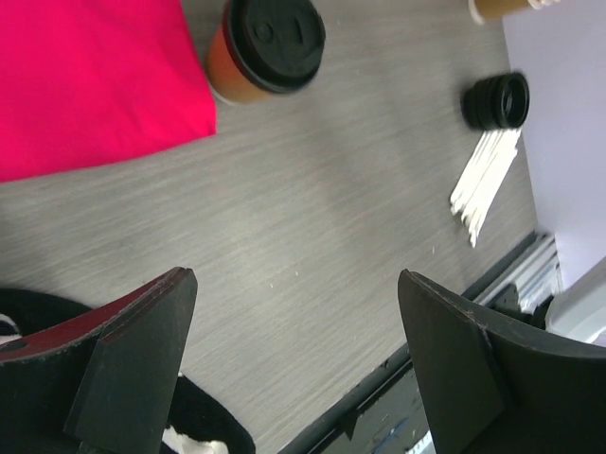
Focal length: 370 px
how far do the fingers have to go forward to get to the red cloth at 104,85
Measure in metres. Something like 0.190 metres.
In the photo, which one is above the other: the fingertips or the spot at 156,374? The fingertips appear above the spot at 156,374 in the photo.
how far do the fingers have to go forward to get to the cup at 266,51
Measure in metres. Something like 0.201 metres.
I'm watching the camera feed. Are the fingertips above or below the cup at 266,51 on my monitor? The fingertips appear below the cup at 266,51 in the photo.
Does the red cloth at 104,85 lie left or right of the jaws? The red cloth at 104,85? left.
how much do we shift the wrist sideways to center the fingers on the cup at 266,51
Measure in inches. It comes to 0.9 inches to the left.
